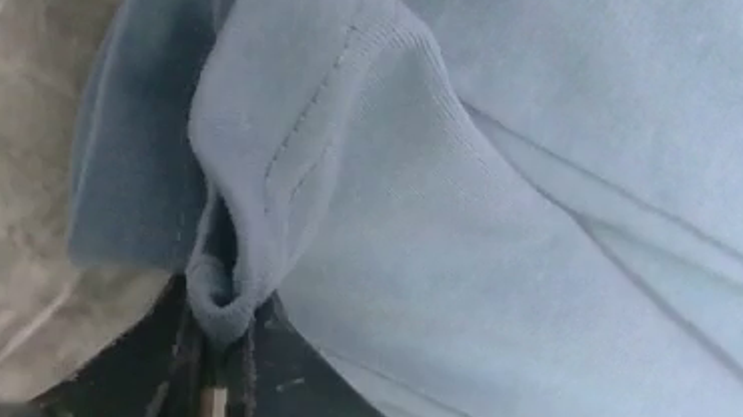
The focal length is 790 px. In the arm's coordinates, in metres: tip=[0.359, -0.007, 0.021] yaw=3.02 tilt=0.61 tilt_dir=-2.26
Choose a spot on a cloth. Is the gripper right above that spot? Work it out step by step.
Cloth: at (501, 65)
Going straight down, the gripper lands at: (219, 259)
Offset right in the image ≈ 0.059 m
Offset up in the image ≈ 0.034 m
Image right, in the arm's axes = (cos(yaw), sin(yaw)) = (cos(3.02), sin(3.02)) = (-0.993, 0.121)
Image up, in the arm's axes = (-sin(yaw), cos(yaw)) = (-0.121, -0.993)
Move = offset right * image right + offset up * image up = 0.059 * (-0.993, 0.121) + 0.034 * (-0.121, -0.993) = (-0.063, -0.027) m
Goal = tip + move = (0.359, -0.007) + (-0.063, -0.027) = (0.296, -0.034) m
Length of the move = sqrt((-0.063)^2 + (-0.027)^2) = 0.069 m
Lined up (within 0.02 m)? 0.069 >= 0.02, so no
